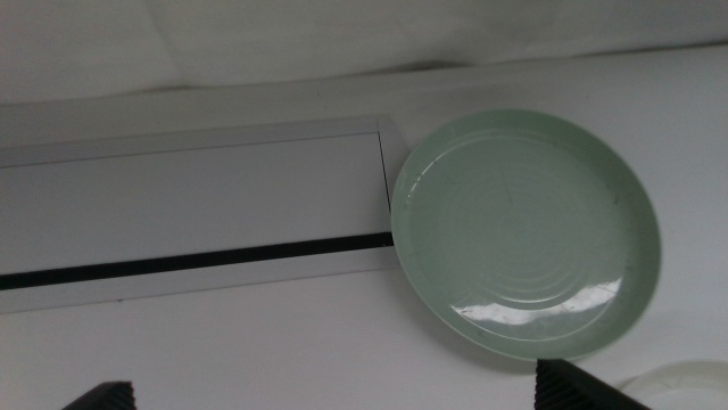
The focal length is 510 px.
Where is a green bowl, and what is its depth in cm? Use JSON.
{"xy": [526, 232], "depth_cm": 37.4}
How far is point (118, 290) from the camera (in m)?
0.36
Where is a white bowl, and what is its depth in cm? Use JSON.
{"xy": [683, 385], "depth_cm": 33.1}
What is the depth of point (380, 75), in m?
0.43
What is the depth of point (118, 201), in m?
0.39
